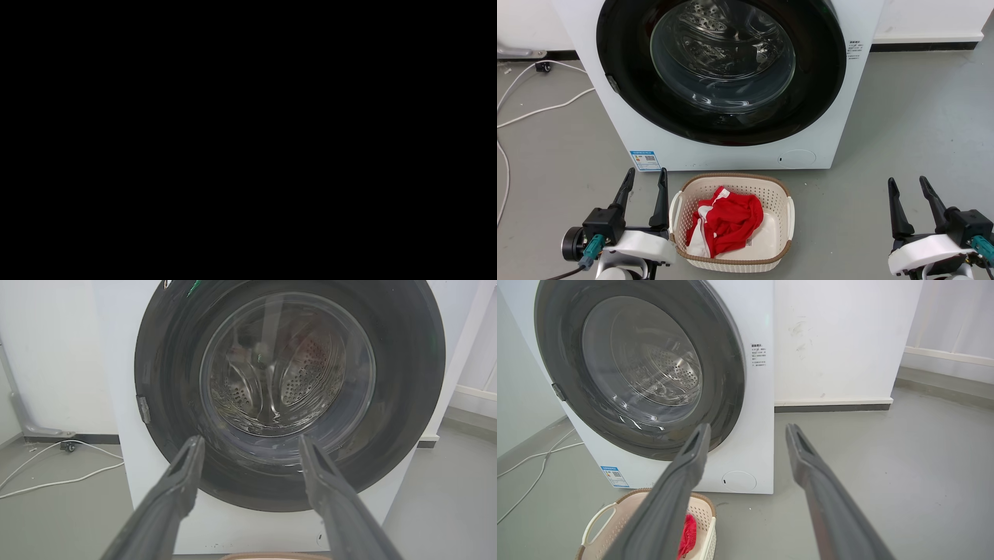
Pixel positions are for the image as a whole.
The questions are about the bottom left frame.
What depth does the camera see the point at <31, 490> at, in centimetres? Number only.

85.3

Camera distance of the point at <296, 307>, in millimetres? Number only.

384

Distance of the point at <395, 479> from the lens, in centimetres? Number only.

53.2

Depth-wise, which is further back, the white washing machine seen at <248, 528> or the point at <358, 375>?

white washing machine seen at <248, 528>

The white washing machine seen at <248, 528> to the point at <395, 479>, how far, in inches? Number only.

14.3

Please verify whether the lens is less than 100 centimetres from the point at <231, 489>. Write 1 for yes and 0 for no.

1

